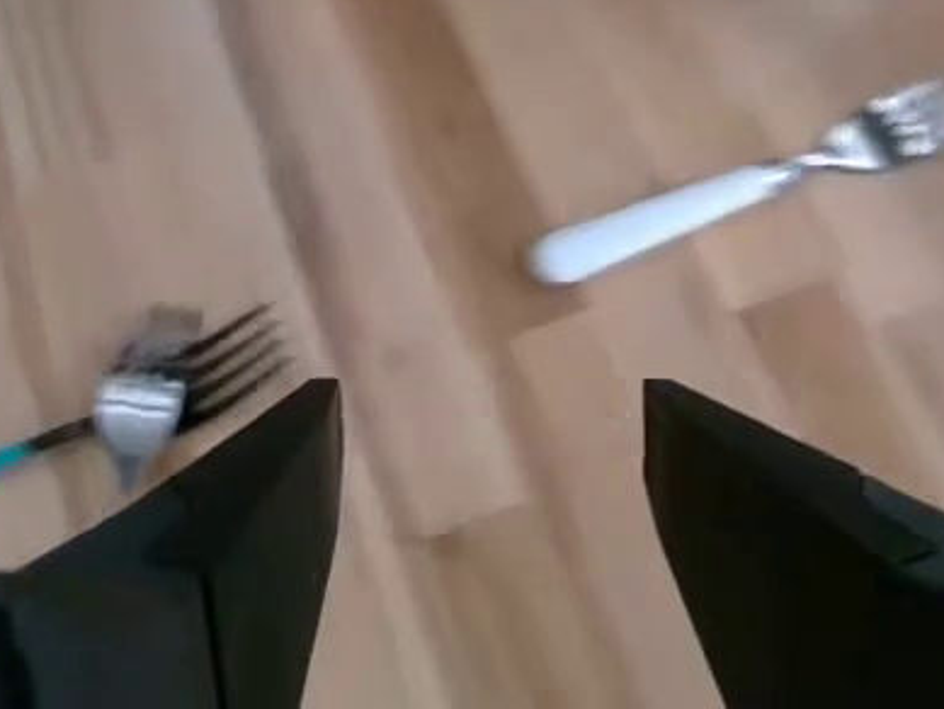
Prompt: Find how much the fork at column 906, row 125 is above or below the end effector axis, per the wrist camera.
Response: 0.7 cm up

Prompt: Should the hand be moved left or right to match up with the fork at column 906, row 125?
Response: right

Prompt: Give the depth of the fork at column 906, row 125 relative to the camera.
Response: about 28.0 cm

